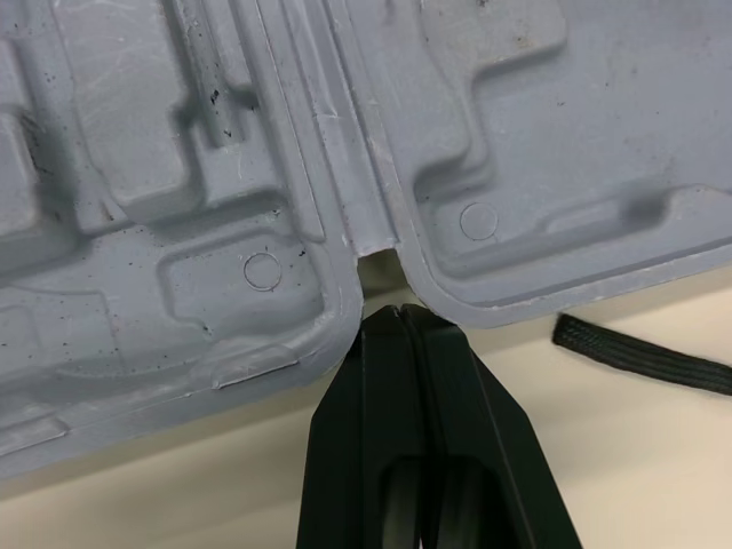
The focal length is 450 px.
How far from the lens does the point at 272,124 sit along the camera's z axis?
81 millimetres

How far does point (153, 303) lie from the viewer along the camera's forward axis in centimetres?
9.6

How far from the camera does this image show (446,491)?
0.197ft

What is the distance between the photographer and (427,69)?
0.08 meters

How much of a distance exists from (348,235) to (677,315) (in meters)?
0.08

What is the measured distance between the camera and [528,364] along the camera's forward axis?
100 mm

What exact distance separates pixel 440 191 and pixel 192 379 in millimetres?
61

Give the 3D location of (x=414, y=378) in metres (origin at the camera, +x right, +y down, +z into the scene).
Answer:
(0.008, 0.016, 0.072)

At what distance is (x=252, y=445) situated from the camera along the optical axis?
101 millimetres

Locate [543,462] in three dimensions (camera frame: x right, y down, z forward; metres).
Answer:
(0.024, 0.025, 0.060)

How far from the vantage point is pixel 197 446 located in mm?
103

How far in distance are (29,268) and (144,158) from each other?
0.125 ft

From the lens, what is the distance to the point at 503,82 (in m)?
0.09

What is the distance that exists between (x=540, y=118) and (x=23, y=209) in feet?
0.34

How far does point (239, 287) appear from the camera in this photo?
0.313 feet

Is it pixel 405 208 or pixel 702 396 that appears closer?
pixel 405 208

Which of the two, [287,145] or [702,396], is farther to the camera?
[702,396]

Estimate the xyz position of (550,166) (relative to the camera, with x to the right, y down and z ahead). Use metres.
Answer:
(0.040, -0.024, 0.096)

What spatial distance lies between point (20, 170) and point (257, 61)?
4.9cm

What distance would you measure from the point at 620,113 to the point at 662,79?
0.48 inches
